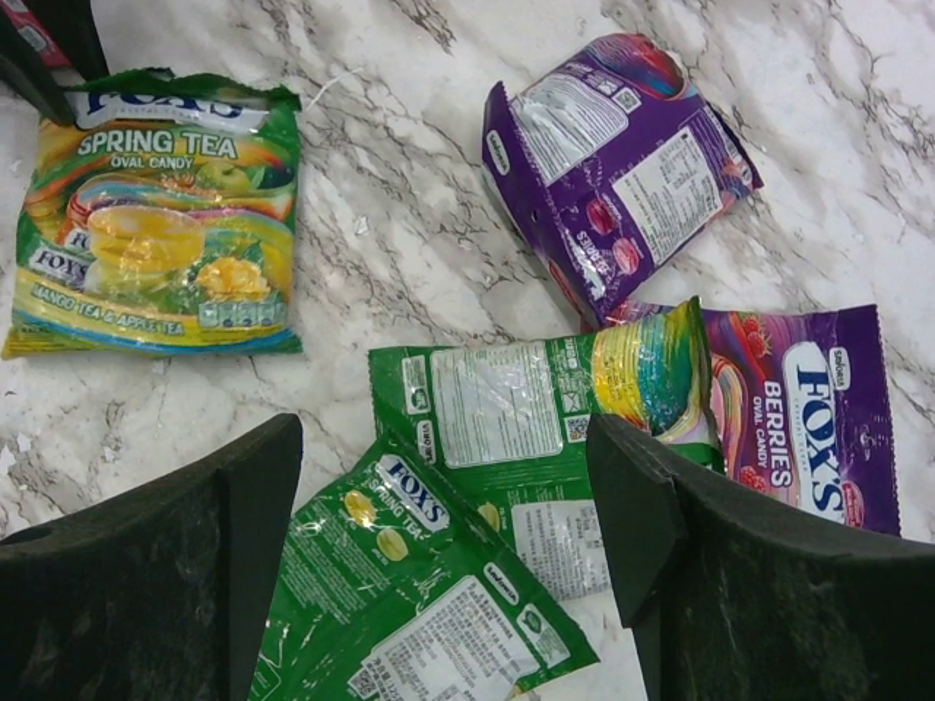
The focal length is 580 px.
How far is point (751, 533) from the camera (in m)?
0.070
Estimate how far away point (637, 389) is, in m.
0.259
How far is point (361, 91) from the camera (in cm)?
31.6
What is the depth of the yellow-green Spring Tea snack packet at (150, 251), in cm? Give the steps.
Physical size ≈ 13.4 cm
Opposite edges: (149, 70), (151, 352)
Size in pixels = √((151 - 149)² + (352 - 70)²) = 282 px
Distance = focal length · physical size / size in pixels = 580 · 13.4 / 282 = 27.6 cm
